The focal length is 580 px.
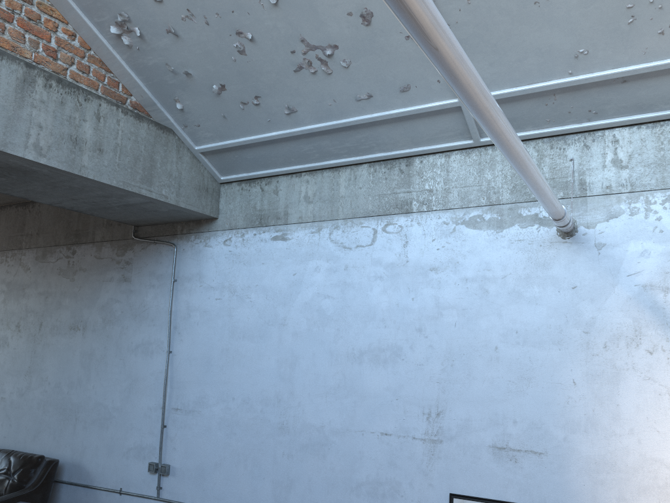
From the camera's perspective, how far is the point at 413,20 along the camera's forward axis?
4.86ft

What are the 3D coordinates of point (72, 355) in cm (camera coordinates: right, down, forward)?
(-286, 113, 633)

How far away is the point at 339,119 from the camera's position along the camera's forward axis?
459cm

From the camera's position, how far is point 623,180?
12.9ft

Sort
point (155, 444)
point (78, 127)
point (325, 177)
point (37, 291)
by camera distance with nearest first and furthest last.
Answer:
point (78, 127)
point (325, 177)
point (155, 444)
point (37, 291)

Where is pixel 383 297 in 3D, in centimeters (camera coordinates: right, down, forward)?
(39, 37, 466)

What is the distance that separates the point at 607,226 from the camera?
12.9ft

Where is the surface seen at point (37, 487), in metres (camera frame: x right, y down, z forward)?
(-2.94, 2.33, 5.74)

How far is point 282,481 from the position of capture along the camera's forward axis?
4.84m

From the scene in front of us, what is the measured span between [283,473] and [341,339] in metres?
1.22

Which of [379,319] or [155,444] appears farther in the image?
[155,444]

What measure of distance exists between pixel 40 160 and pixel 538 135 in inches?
139

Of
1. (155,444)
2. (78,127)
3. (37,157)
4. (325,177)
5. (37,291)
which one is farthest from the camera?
(37,291)

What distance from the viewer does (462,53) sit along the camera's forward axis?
1724 millimetres

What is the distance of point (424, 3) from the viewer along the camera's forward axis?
1.46 m

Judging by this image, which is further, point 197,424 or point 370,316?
point 197,424

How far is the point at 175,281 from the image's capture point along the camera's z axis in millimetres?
5762

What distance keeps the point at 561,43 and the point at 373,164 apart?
1.77 meters

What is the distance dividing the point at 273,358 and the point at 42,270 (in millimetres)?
3440

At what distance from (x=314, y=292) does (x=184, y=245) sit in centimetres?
160

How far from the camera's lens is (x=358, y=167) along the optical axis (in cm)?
495

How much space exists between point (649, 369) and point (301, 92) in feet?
10.1

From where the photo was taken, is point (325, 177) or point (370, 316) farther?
point (325, 177)
